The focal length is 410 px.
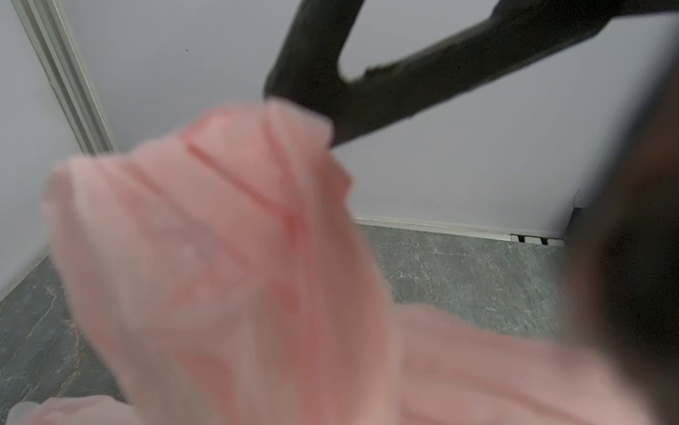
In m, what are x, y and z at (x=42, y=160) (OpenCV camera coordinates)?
(-0.413, -0.065, 0.578)

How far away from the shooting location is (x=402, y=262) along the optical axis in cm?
52.3

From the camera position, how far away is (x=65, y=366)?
0.417m

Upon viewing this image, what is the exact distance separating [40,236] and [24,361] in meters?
0.205

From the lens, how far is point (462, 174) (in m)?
0.559

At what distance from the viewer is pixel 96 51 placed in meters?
0.584

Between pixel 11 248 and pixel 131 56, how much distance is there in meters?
0.285

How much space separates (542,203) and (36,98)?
697mm

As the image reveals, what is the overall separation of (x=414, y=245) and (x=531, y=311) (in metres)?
0.160

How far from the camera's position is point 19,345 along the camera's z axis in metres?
0.438

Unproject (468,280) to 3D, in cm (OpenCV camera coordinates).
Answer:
(15.6, 7.9, 49.7)

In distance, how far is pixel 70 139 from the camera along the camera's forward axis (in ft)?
2.043

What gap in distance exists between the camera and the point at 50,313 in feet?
1.545

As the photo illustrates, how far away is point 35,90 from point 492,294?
0.643 metres

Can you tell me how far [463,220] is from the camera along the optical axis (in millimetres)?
591

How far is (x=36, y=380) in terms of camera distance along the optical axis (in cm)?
40.6

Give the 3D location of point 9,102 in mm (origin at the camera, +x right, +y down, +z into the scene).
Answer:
(-419, -129, 534)

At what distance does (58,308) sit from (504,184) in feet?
1.883
